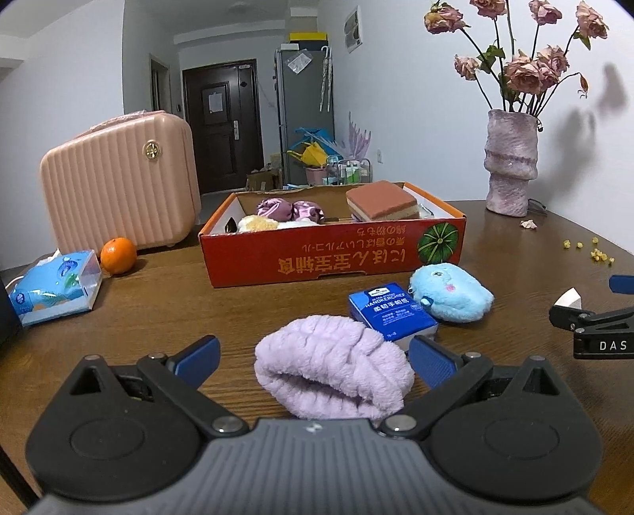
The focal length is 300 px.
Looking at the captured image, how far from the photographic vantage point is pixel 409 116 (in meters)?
1.38

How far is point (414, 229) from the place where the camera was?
0.34 meters

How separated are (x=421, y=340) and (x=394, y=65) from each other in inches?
69.67

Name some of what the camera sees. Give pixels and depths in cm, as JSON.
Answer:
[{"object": "light blue plush toy", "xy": [452, 292], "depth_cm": 25.8}, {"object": "table", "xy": [159, 309], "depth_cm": 31.9}, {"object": "layered sponge", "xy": [382, 200], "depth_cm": 38.9}, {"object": "red cardboard box", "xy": [329, 253], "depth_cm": 34.6}, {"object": "lilac fluffy cloth", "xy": [332, 374], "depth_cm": 16.2}, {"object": "blue tissue pack", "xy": [392, 313], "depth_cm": 25.0}]

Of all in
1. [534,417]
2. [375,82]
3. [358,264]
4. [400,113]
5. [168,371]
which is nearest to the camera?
[534,417]

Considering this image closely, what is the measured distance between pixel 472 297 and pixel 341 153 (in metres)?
2.29

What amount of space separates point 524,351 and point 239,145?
484.3cm

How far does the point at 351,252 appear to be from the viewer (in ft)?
1.14

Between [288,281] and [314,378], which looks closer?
[314,378]

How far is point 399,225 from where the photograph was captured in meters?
0.34

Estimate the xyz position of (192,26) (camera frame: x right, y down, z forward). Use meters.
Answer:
(-1.781, -3.466, 2.967)

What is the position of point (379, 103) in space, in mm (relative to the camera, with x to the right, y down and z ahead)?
(416, -1064, 1710)

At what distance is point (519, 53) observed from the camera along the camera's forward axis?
326 mm

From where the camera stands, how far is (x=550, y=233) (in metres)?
0.48

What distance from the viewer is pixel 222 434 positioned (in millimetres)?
56

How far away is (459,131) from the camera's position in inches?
40.00

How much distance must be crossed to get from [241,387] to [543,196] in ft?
2.93

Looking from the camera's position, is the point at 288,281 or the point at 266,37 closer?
the point at 288,281
